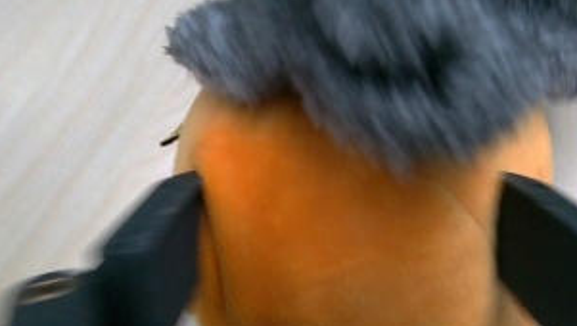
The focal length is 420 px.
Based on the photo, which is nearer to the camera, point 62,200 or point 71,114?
point 62,200

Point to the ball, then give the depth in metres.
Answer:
(355,263), 0.085 metres

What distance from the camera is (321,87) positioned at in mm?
81

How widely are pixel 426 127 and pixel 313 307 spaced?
4.1 centimetres

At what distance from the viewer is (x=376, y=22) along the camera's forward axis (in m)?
0.080

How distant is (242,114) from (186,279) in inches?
1.37

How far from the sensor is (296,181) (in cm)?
8.7

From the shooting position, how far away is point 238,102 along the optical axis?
0.088 meters

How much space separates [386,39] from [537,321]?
0.060 metres

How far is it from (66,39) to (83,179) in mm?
146

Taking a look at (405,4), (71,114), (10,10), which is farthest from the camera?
(10,10)

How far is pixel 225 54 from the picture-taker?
0.270 ft

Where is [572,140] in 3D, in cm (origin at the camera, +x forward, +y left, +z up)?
(20.1, -14.3, 1.1)

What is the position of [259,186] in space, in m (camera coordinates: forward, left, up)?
(0.085, 0.006, -0.005)

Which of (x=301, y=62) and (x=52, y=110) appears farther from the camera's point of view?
(x=52, y=110)

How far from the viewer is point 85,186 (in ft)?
0.765

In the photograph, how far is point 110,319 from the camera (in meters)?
0.066

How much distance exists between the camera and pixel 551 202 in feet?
0.245
